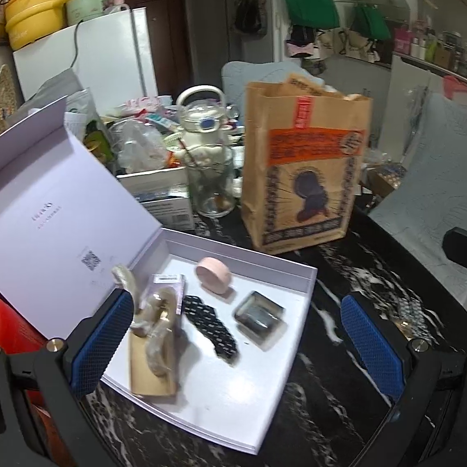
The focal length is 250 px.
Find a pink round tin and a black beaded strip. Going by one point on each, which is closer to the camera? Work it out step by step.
Pink round tin: at (215, 275), depth ≈ 30.2 cm
Black beaded strip: at (209, 326), depth ≈ 27.3 cm
Compare the depths: 27.3 < 30.2
Answer: black beaded strip
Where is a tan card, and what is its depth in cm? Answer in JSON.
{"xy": [146, 374], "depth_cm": 21.2}
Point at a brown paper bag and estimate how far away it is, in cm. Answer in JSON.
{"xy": [304, 170], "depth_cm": 29.5}
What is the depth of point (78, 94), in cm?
39.0
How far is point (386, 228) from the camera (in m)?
0.738
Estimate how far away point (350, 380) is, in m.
0.228
